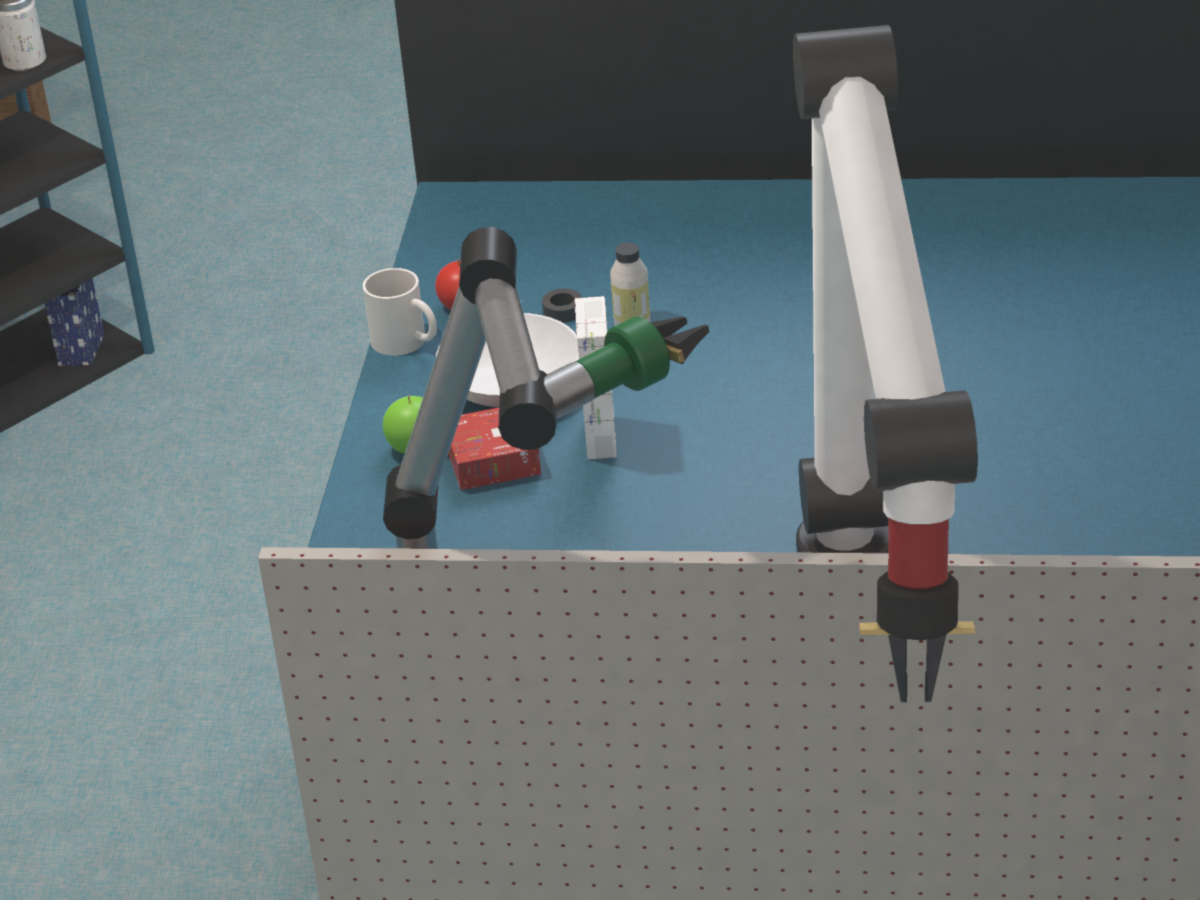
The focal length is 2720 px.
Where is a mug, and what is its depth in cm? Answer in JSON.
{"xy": [396, 312], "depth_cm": 349.2}
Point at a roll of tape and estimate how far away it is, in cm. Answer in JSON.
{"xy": [557, 300], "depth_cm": 359.4}
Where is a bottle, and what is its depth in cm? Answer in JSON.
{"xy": [629, 285], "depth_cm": 349.2}
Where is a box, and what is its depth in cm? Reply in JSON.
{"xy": [488, 453], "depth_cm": 327.0}
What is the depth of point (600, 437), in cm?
329.6
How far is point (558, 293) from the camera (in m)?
3.589
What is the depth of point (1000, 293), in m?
3.552
